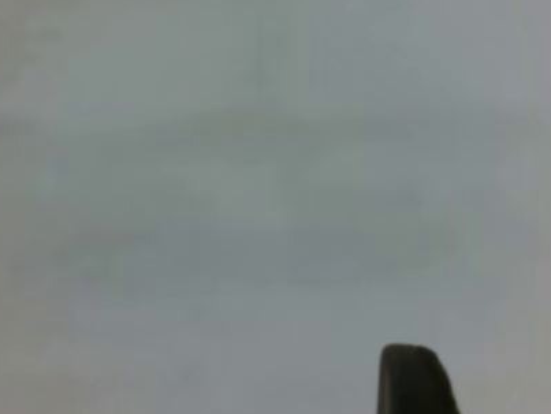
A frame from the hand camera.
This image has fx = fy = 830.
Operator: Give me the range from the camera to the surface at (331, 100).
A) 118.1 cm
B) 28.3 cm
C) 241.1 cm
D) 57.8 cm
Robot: D)
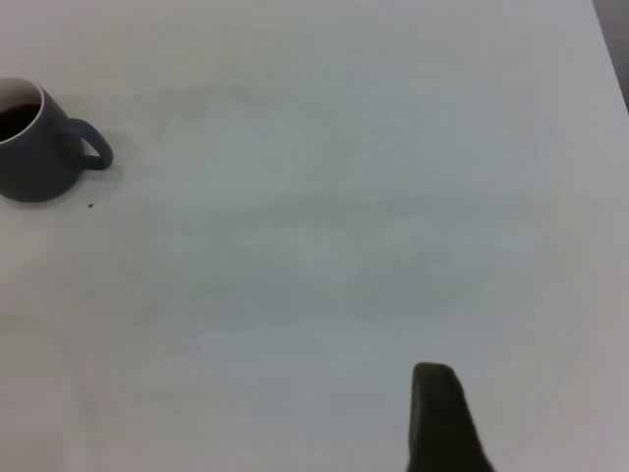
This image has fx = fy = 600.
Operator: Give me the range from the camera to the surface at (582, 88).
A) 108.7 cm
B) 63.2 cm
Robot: B)
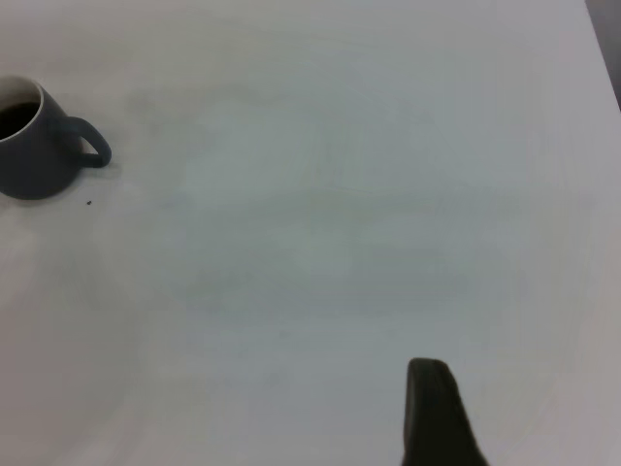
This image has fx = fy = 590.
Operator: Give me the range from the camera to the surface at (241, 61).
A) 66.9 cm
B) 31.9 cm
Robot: A)
